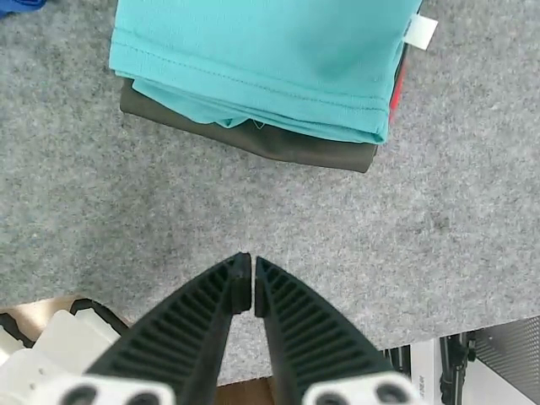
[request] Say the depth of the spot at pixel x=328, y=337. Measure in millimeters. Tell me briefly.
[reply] From where the picture was taken, the spot at pixel x=328, y=337 is about 94 mm away.
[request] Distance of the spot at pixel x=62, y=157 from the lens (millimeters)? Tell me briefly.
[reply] From the viewpoint of this photo, the spot at pixel x=62, y=157 is 231 mm away.
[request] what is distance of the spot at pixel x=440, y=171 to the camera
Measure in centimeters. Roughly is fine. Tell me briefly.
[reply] The spot at pixel x=440, y=171 appears at a camera distance of 29 cm.
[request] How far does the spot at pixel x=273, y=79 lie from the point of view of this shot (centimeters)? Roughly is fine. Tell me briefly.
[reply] Relative to the camera, the spot at pixel x=273, y=79 sits at a depth of 19 cm.
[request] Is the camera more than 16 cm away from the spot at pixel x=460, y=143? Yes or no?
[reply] yes
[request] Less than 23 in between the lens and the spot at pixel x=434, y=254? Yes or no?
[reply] yes
